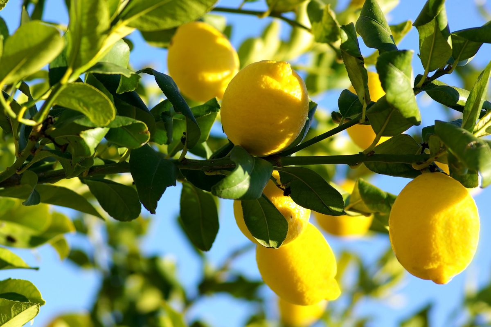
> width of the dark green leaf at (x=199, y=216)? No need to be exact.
3 centimeters
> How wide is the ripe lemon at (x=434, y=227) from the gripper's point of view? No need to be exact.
6 centimeters
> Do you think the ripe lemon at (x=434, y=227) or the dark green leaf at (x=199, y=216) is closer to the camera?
the ripe lemon
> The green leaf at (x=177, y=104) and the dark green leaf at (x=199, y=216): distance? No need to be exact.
16 centimeters
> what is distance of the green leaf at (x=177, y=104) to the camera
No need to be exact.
63 centimeters
